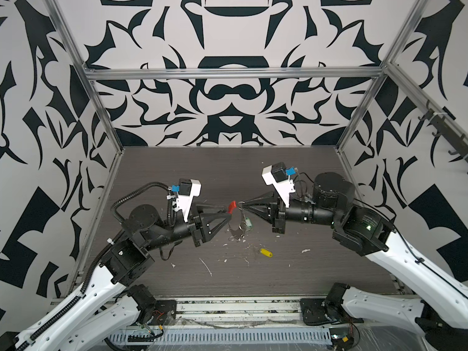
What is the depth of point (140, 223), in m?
0.454
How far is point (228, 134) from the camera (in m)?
1.226
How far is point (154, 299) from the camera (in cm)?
67.1
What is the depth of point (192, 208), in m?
0.557
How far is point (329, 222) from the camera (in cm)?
48.5
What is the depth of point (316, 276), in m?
0.823
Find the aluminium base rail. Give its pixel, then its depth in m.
(188, 312), 0.764 m
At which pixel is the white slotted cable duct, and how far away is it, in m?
(185, 335), 0.716 m
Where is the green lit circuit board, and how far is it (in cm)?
(340, 335), 72.8 cm
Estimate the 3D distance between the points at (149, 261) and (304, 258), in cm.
60.7
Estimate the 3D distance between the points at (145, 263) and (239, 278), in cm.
44.0
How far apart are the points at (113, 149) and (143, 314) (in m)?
0.867
